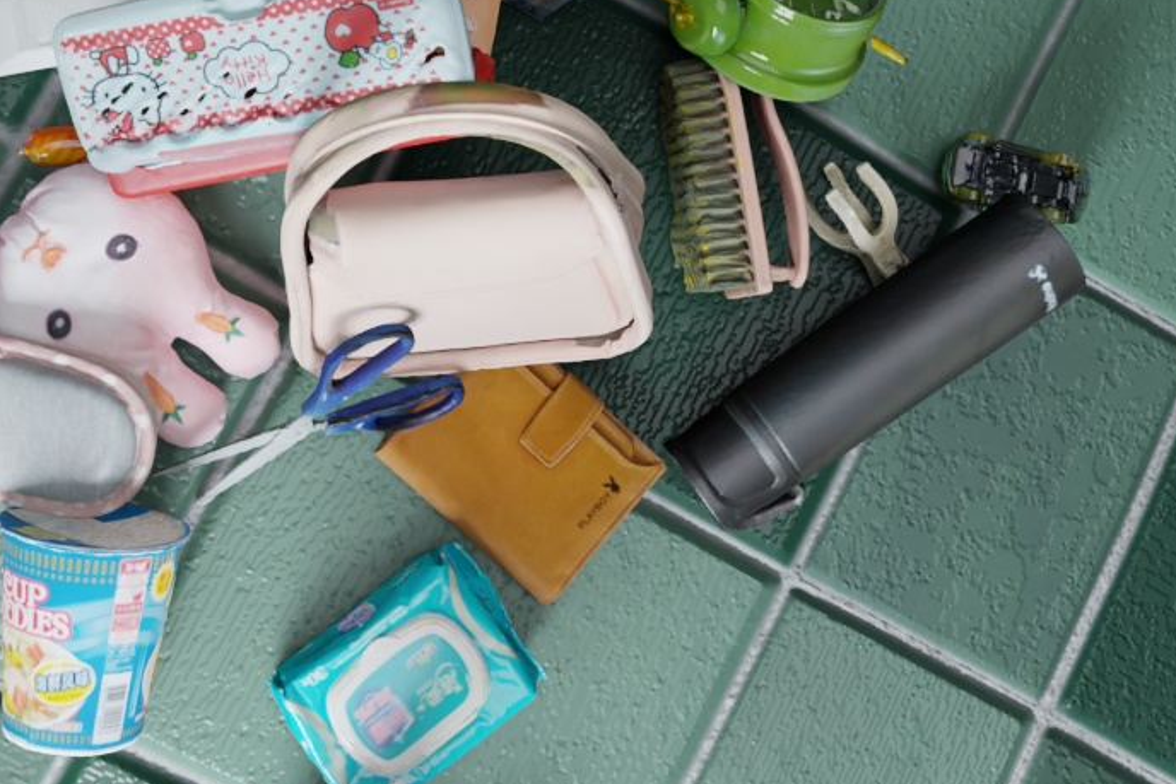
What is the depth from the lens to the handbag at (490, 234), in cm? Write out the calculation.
Edge pixels: (279, 227), (643, 227)
Real size across the view ~ 17.7 cm
Size in the image = 643 - 279 = 364 px
Focal length ~ 1570 px
Distance from the camera = focal length * real size / size in the image = 1570 * 17.7 / 364 = 76.3 cm
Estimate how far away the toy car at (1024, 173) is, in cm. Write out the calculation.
Edge pixels: (945, 162), (1087, 197)
Real size across the view ~ 8.8 cm
Size in the image = sqrt((1087 - 945)**2 + (197 - 162)**2) = 146 px
Distance from the camera = focal length * real size / size in the image = 1570 * 8.8 / 146 = 94.6 cm
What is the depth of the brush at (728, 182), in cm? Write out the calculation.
Edge pixels: (710, 66), (728, 298)
Real size across the view ~ 13.3 cm
Size in the image = sqrt((728 - 710)**2 + (298 - 66)**2) = 233 px
Distance from the camera = focal length * real size / size in the image = 1570 * 13.3 / 233 = 89.6 cm
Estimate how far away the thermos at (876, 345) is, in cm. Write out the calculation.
Edge pixels: (695, 494), (1058, 228)
Real size across the view ~ 25.4 cm
Size in the image = sqrt((1058 - 695)**2 + (494 - 228)**2) = 450 px
Distance from the camera = focal length * real size / size in the image = 1570 * 25.4 / 450 = 88.6 cm
